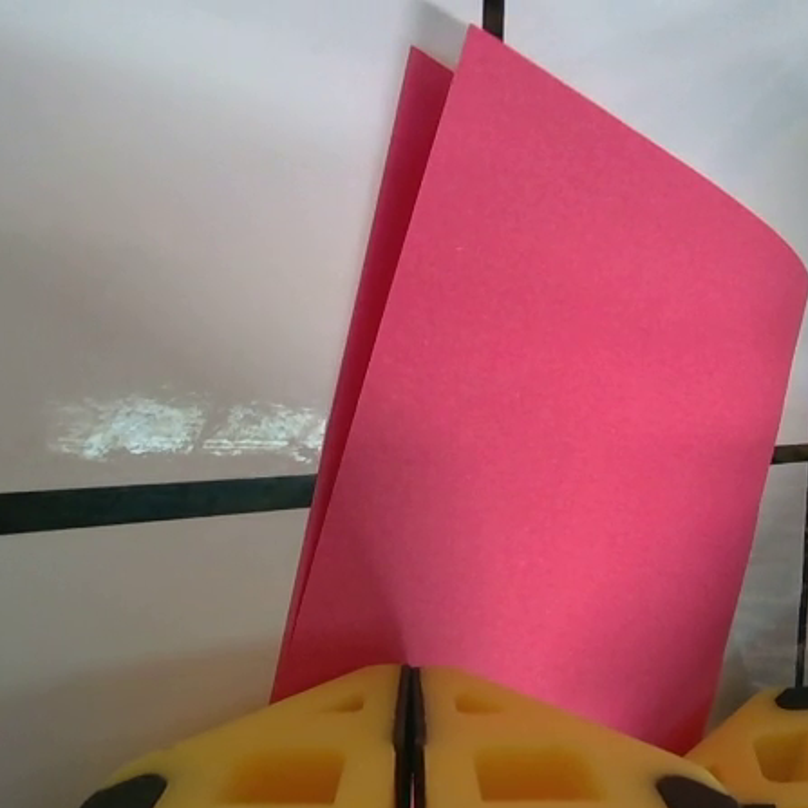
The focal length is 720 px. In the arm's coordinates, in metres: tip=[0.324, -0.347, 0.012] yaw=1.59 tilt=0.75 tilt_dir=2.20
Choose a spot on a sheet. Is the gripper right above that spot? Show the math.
Sheet: at (568, 416)
Going straight down, the gripper lands at: (400, 691)
Error right in the picture ≈ 0.031 m
Error up in the picture ≈ 0.036 m
Picture right, in the arm's axes = (cos(yaw), sin(yaw)) = (cos(1.59), sin(1.59)) = (-0.019, 1.000)
Picture up, in the arm's axes = (-sin(yaw), cos(yaw)) = (-1.000, -0.019)
Move = error right × picture right + error up × picture up = 0.031 × (-0.019, 1.000) + 0.036 × (-1.000, -0.019) = (-0.037, 0.030) m
Goal = tip + move = (0.324, -0.347) + (-0.037, 0.030) = (0.287, -0.317) m
Length of the move = √((-0.037)² + 0.030²) = 0.048 m
Lined up (within 0.02 m)? 0.048 ≥ 0.02, so no
